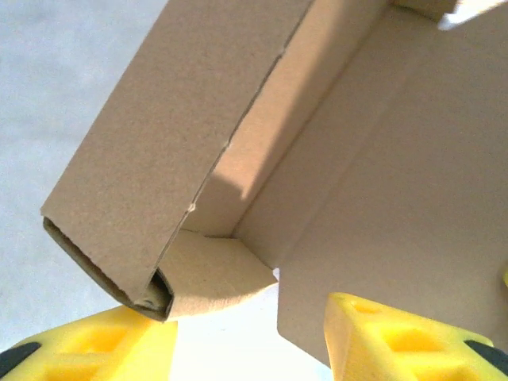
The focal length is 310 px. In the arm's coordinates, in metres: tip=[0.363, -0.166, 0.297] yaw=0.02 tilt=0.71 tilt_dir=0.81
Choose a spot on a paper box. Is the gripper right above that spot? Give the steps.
Paper box: pixel (320, 140)
Spot straight below the gripper: (114, 231)
Offset right in the image ≈ 0.101 m
Offset up in the image ≈ 0.073 m
Image right, in the arm's axes = (cos(yaw), sin(yaw)) = (cos(0.02), sin(0.02)) = (1.000, 0.020)
Image up, in the arm's axes = (-sin(yaw), cos(yaw)) = (-0.020, 1.000)
Move = offset right · image right + offset up · image up = 0.101 · (1.000, 0.020) + 0.073 · (-0.020, 1.000) = (0.100, 0.075) m
New position = tip + move = (0.363, -0.166) + (0.100, 0.075) = (0.463, -0.091) m
Length of the move = √(0.100² + 0.075²) = 0.125 m
Lined up (within 0.02 m)? 0.125 ≥ 0.02, so no
